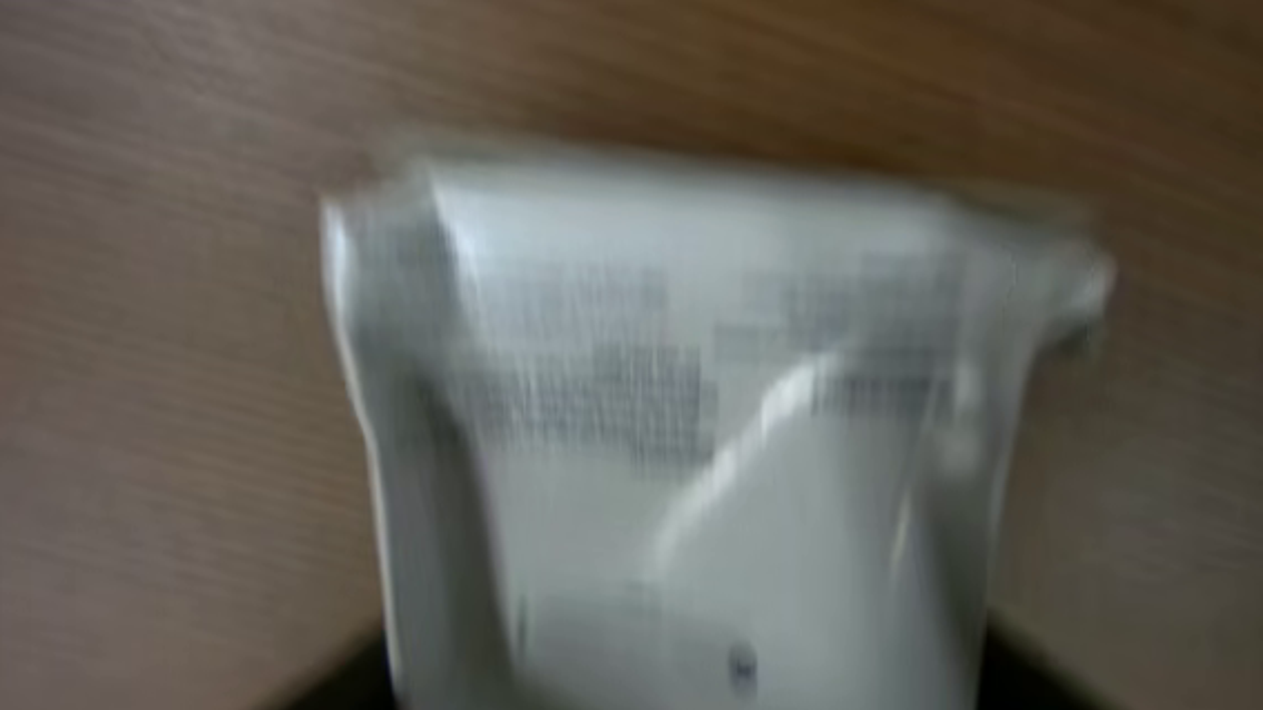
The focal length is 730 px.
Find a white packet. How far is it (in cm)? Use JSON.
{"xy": [689, 357], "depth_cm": 7.8}
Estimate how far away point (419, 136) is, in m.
0.09
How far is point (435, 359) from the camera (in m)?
0.08
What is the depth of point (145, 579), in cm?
9.7
